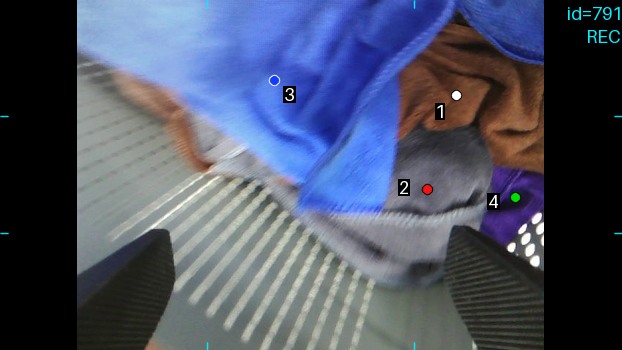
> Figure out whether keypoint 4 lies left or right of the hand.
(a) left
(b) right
(b) right
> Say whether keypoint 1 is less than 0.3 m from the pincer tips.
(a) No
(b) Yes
(b) Yes
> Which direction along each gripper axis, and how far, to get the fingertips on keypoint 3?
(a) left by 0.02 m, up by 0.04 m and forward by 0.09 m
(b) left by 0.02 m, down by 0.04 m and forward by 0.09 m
(a) left by 0.02 m, up by 0.04 m and forward by 0.09 m
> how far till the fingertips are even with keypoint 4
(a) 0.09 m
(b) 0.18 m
(a) 0.09 m
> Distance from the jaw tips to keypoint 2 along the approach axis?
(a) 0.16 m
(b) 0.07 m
(b) 0.07 m
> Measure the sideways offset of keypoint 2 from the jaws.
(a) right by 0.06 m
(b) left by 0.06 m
(a) right by 0.06 m
